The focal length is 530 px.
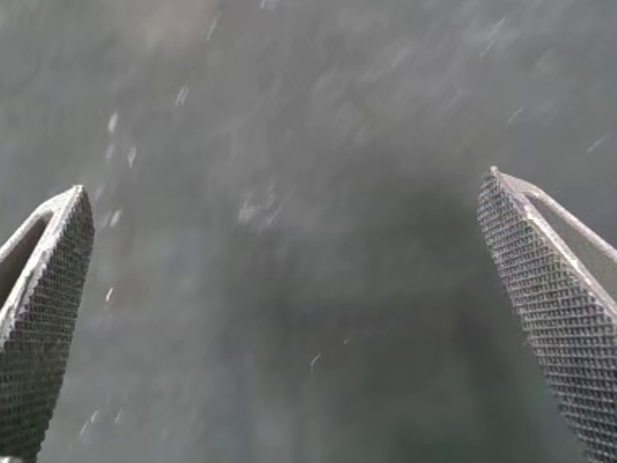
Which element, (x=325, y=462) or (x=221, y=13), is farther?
(x=221, y=13)

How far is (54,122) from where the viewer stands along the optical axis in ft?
0.867

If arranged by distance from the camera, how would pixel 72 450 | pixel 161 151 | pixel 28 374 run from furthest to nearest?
pixel 161 151, pixel 72 450, pixel 28 374

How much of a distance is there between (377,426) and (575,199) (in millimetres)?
141

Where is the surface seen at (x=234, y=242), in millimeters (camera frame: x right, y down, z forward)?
(-35, 5, 243)

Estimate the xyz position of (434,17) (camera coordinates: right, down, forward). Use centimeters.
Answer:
(7.0, -12.1, 30.2)

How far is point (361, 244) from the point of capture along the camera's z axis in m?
0.246

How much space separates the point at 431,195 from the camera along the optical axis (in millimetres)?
257

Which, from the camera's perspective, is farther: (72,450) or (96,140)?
(96,140)

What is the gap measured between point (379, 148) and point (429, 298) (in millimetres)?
78

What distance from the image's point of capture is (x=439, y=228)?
0.251 m

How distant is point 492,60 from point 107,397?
255mm

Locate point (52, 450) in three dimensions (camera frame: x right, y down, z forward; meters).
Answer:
(-0.105, 0.090, 0.205)

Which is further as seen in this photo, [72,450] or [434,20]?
[434,20]

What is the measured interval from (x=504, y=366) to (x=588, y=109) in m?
0.142

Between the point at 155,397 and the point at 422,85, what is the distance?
0.203 meters

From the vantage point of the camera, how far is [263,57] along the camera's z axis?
28.6cm

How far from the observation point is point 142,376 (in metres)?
0.218

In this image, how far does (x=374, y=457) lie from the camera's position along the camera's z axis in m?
0.213

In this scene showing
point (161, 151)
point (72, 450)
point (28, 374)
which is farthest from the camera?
point (161, 151)

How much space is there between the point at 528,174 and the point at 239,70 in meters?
0.155

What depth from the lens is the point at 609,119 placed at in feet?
0.916

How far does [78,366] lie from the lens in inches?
8.58
